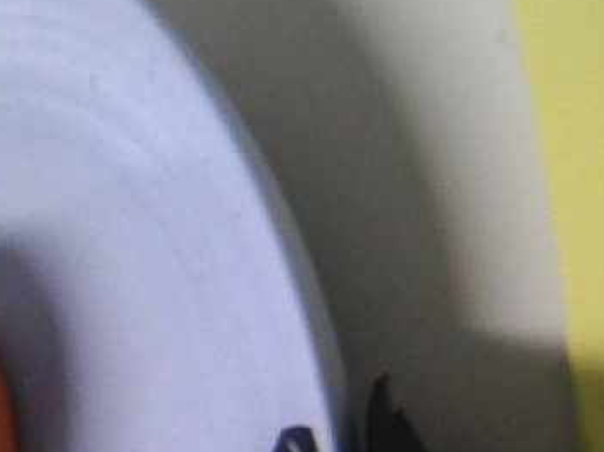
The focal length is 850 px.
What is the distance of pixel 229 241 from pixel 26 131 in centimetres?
5.9

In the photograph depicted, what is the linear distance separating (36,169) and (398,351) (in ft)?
0.266

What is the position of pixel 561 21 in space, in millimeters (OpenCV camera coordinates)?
(36, -28, 117)

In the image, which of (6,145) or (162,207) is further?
(6,145)

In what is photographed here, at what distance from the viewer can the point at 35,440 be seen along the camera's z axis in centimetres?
16.4

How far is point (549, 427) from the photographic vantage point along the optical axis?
11.4 centimetres

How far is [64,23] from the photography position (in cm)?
15.5

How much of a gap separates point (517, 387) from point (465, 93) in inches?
1.80

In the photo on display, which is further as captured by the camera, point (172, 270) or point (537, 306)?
point (172, 270)

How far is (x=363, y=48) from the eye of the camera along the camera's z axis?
148mm

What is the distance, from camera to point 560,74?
0.382ft

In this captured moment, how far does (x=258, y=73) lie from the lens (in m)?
0.167

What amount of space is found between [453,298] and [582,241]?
0.024 meters

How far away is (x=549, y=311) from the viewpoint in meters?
0.116

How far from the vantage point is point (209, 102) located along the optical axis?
0.418 feet

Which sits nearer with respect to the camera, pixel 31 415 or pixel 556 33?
pixel 556 33

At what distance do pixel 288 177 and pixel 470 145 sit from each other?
1.58 inches

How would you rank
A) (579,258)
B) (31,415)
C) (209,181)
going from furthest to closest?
(31,415)
(209,181)
(579,258)

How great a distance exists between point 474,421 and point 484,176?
37 mm

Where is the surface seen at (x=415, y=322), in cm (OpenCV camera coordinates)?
(1.8, 1.5, 13.2)

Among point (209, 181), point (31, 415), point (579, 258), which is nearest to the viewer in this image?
point (579, 258)

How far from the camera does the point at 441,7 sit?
13.7 centimetres

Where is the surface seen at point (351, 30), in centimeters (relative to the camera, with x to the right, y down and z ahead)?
(0.9, -3.5, 15.1)
